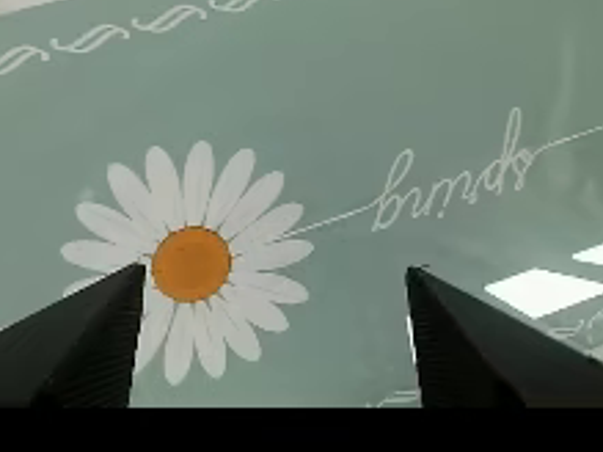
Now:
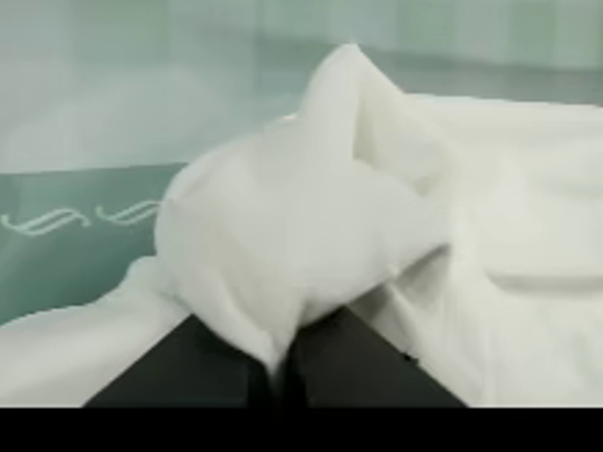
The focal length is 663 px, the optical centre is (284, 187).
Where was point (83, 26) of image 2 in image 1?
out of view
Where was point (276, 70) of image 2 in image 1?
out of view
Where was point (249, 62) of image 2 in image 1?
out of view
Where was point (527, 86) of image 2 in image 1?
out of view
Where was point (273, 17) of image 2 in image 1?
out of view
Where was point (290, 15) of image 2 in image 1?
out of view
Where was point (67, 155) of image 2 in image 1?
out of view
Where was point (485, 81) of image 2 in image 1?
out of view
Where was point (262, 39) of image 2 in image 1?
out of view
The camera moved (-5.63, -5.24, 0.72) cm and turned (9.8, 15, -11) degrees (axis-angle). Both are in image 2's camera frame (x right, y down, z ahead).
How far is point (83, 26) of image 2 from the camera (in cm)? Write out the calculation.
Same point in image 1: out of view, so can't triangulate
Depth by eye ~ 25.3 cm
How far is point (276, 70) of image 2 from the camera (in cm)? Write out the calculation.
Same point in image 1: out of view, so can't triangulate
Depth by eye ~ 29.6 cm
